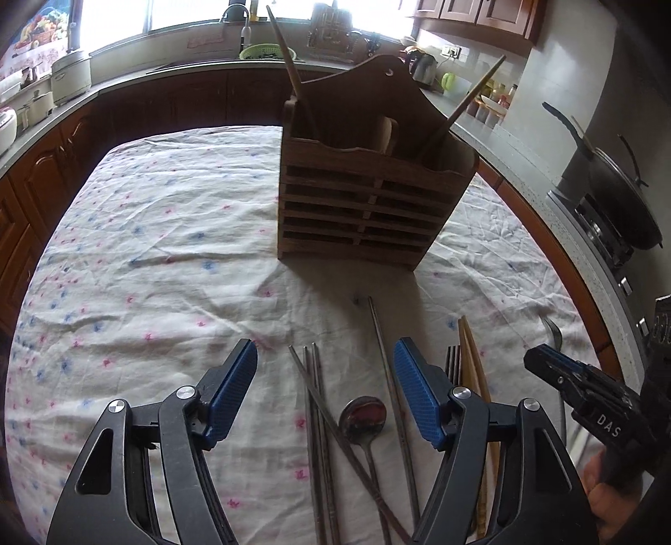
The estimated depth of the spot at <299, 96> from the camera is 6.6 in.
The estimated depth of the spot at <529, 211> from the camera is 16.6 in.
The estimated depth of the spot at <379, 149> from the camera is 6.6 in.
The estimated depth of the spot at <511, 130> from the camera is 26.1 in.
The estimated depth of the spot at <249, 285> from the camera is 8.4 in.
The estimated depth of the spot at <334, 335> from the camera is 7.8 in.
